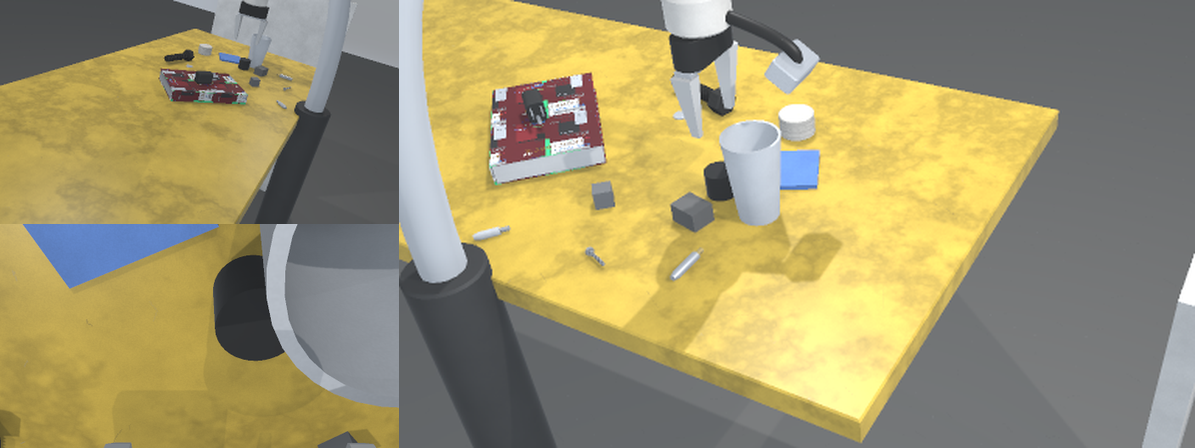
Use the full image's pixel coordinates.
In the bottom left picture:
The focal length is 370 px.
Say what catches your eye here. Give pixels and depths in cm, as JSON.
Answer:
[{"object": "cylinder", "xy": [244, 310], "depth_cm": 14.5}, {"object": "cup", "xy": [377, 282], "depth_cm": 10.5}]

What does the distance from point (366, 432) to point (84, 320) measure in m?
0.18

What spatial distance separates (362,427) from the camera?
0.760 ft

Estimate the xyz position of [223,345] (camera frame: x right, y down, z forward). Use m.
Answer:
(0.010, 0.004, 0.154)

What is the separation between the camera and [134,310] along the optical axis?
0.595 feet

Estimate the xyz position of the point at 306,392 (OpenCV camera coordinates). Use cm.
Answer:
(6.2, 3.3, 21.4)

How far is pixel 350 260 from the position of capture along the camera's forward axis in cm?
11.5

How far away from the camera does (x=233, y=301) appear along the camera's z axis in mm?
142

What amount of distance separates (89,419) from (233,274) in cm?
13.3

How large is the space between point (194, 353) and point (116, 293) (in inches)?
2.02

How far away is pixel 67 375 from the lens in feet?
0.68

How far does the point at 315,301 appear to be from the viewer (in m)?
0.09

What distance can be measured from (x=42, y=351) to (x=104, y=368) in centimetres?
3.3

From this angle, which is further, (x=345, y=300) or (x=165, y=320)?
(x=165, y=320)

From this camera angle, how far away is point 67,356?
19.9 cm

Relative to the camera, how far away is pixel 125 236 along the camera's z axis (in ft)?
0.50

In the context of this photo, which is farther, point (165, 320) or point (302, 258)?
point (165, 320)
